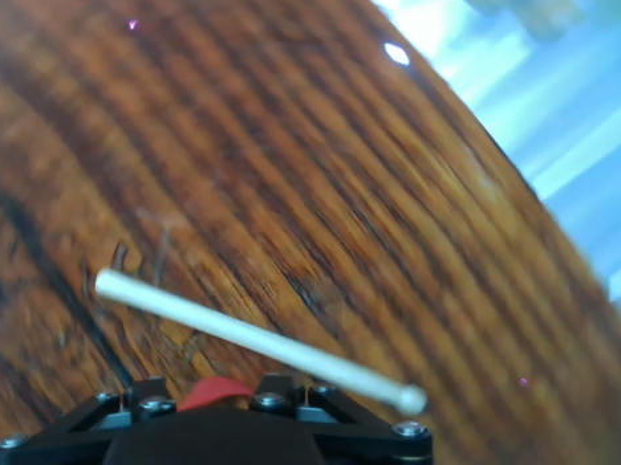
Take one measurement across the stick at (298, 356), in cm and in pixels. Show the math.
True size ~ 22.8 cm
Edge pixels: (96, 277), (424, 405)
Size in the image = sqrt((424 - 96)**2 + (405 - 277)**2) = 352 px
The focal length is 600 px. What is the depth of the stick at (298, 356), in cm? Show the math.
Distance from the camera = focal length * true size / size in the image = 600 * 22.8 / 352 = 38.9 cm
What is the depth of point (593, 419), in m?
0.394
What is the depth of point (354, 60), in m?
0.379
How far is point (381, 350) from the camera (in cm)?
39.3
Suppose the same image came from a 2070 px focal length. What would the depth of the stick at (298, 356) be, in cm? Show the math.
Distance from the camera = focal length * true size / size in the image = 2070 * 22.8 / 352 = 134.1 cm
